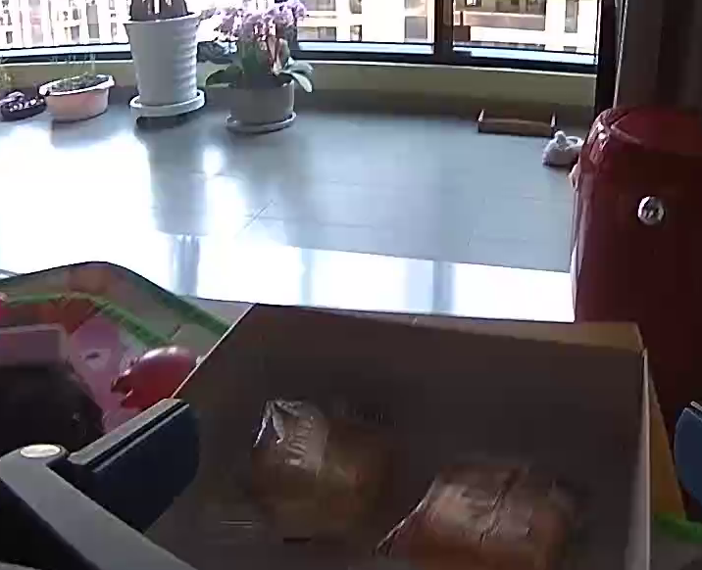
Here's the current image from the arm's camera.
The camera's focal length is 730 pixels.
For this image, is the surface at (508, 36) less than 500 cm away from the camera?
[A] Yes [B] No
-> [A]
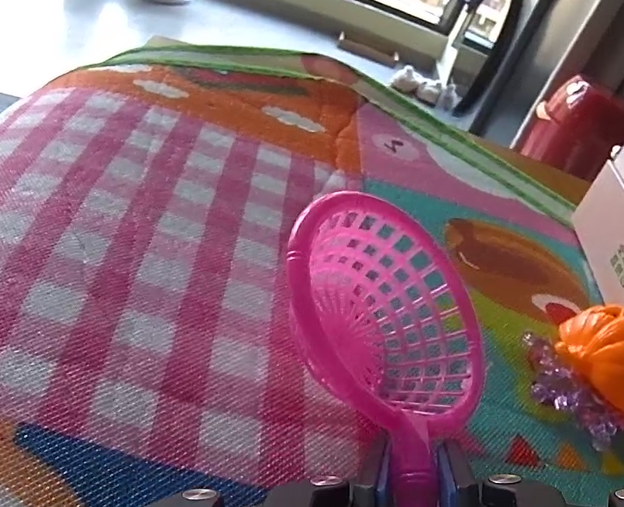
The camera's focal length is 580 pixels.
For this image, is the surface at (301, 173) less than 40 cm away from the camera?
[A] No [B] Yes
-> [B]
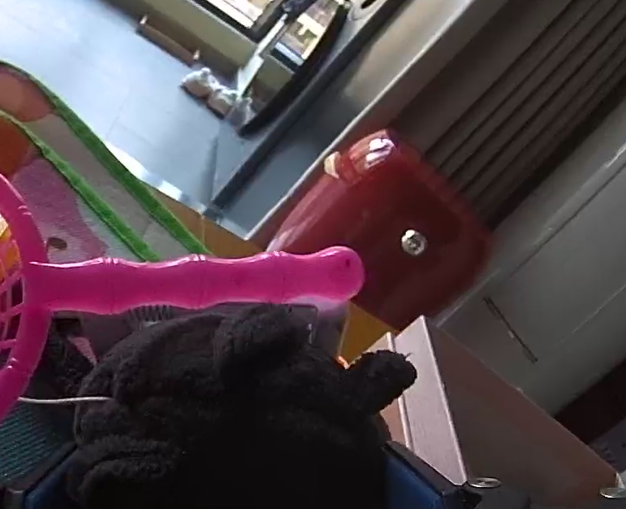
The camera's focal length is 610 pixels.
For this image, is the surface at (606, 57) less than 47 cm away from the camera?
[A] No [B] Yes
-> [A]
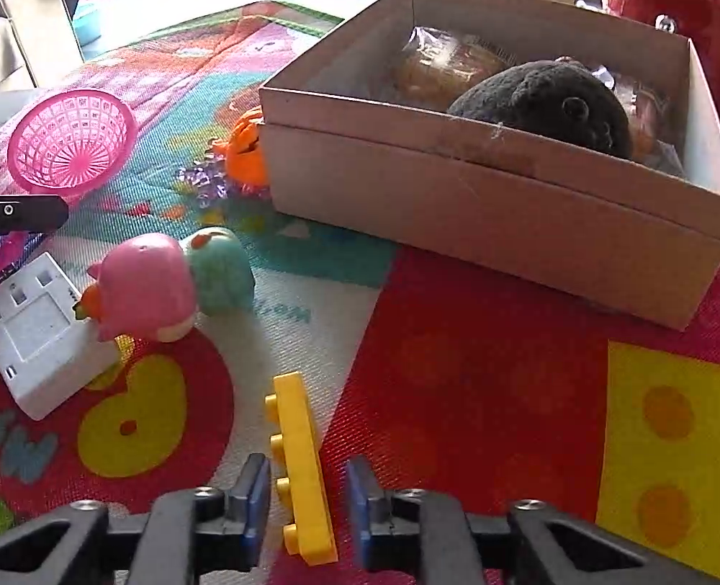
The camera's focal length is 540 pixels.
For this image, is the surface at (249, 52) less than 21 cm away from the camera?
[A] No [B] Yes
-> [A]
